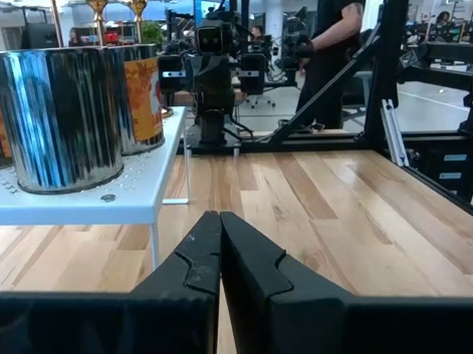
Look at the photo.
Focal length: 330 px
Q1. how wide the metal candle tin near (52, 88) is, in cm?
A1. I'd put it at 6.8 cm.

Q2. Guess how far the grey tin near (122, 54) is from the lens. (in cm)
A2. Maybe 24.8 cm.

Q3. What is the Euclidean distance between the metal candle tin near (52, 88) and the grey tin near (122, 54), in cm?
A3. 7.2 cm or so.

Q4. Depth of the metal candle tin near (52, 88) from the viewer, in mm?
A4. I'd estimate 198 mm.

